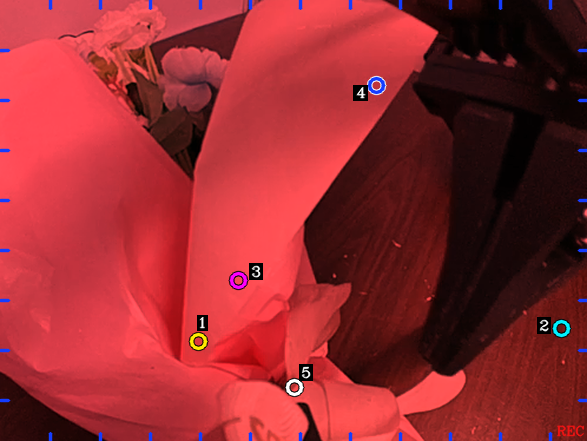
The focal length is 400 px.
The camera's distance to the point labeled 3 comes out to 122 mm.
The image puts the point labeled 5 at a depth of 127 mm.
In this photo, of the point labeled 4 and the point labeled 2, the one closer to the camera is the point labeled 4.
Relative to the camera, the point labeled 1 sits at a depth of 127 mm.
